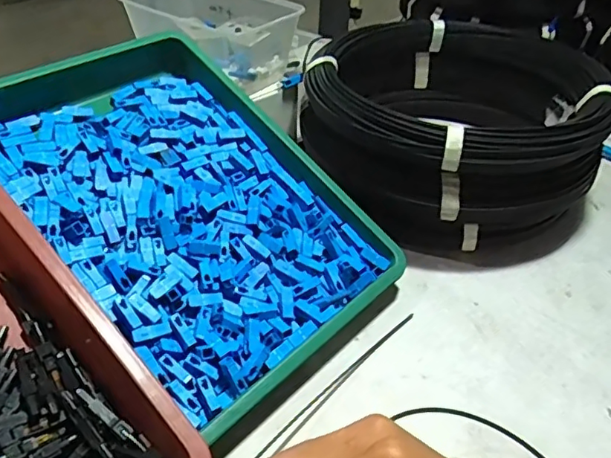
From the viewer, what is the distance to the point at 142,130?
0.47m

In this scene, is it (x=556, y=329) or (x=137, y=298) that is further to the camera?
(x=556, y=329)

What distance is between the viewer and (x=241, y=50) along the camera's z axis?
1.841 feet

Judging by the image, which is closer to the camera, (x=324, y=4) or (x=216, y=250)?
(x=216, y=250)

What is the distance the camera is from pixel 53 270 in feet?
1.11

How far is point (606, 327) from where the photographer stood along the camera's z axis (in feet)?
1.42

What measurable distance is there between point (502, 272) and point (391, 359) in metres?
0.14

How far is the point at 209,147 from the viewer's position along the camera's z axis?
47.9 cm

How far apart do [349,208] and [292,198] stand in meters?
0.05

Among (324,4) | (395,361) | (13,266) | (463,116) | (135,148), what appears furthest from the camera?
(324,4)

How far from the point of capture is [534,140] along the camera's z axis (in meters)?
0.43

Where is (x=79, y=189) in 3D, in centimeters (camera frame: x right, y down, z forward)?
(-17.3, -3.0, 41.6)

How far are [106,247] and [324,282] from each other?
0.553ft

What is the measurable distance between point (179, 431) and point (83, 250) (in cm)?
15.3

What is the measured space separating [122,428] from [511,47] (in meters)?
0.54

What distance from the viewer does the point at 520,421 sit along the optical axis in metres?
0.37

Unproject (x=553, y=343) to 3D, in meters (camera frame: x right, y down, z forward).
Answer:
(0.194, 0.089, 0.423)

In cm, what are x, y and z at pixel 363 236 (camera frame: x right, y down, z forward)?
(4.9, 0.6, 46.1)

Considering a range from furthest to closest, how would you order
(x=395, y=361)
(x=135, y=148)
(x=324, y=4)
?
(x=324, y=4) → (x=135, y=148) → (x=395, y=361)

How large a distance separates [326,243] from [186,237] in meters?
0.12

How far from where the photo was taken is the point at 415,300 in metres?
0.46

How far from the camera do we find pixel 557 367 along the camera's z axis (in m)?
0.40
